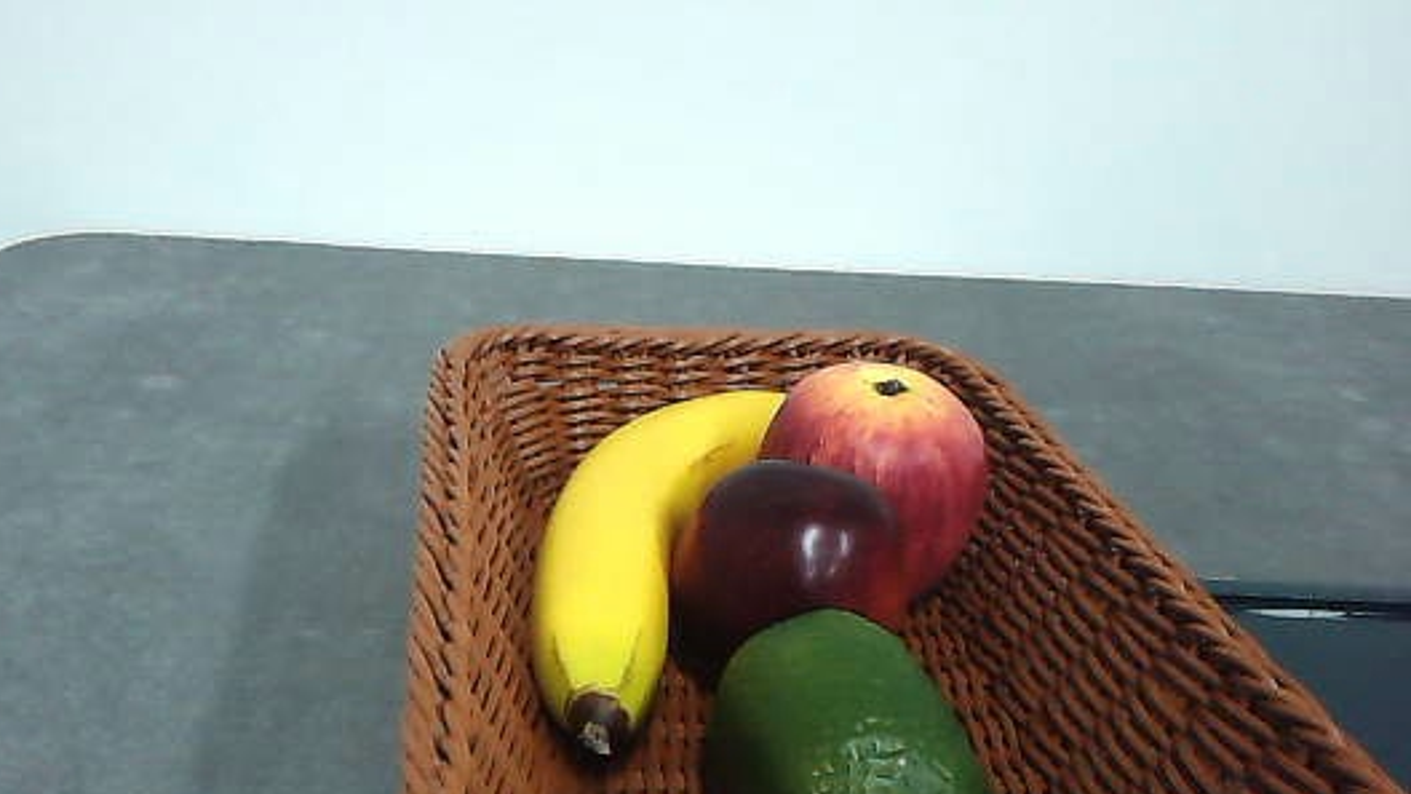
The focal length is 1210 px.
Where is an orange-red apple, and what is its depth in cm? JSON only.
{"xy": [891, 447], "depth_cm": 34.8}
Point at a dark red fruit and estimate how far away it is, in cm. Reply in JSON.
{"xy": [787, 549], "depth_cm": 31.2}
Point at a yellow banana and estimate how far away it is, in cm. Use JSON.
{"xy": [623, 552], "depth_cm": 33.1}
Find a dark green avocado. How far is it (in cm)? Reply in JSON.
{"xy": [851, 771], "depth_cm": 24.5}
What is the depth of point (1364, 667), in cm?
38.8
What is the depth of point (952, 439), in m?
0.355
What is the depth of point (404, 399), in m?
0.534
